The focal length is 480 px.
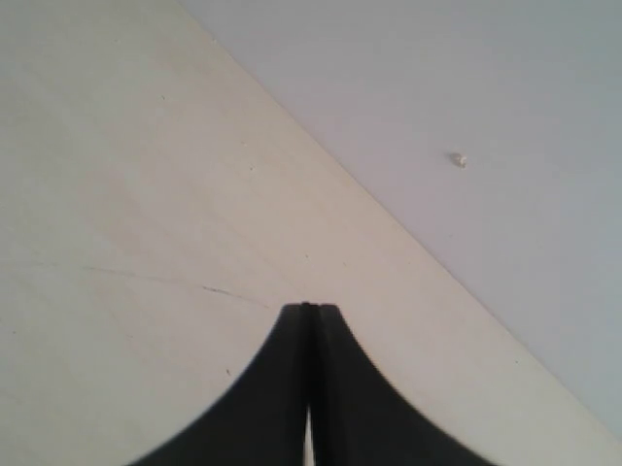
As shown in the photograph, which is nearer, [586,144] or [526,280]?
[586,144]

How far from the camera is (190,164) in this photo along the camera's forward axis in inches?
16.79

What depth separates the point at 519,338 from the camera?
2.385ft

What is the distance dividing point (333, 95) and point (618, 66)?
0.313 meters

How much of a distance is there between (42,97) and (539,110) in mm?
505

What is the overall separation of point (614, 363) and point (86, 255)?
0.733m

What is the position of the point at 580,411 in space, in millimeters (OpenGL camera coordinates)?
(414, -305, -737)

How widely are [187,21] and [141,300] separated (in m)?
0.405

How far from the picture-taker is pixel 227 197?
1.428 feet

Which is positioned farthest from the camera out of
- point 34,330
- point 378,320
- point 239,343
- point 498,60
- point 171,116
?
point 498,60

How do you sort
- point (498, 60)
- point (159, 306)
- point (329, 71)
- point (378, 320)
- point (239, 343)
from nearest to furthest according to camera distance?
point (159, 306)
point (239, 343)
point (378, 320)
point (498, 60)
point (329, 71)

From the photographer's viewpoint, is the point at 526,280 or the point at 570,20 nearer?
the point at 570,20

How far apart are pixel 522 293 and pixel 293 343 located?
67.5 centimetres

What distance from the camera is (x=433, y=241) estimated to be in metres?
0.687

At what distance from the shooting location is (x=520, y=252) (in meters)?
0.657

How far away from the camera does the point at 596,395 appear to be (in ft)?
2.431

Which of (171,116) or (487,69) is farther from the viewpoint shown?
(487,69)

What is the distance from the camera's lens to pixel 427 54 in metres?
0.556

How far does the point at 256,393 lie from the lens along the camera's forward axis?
0.076 metres

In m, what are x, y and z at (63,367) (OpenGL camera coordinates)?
(-0.128, -0.081, -0.252)

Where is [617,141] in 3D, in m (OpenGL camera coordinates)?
(0.352, 0.080, -0.551)

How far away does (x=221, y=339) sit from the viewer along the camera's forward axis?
335 millimetres

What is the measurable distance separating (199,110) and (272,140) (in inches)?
3.98
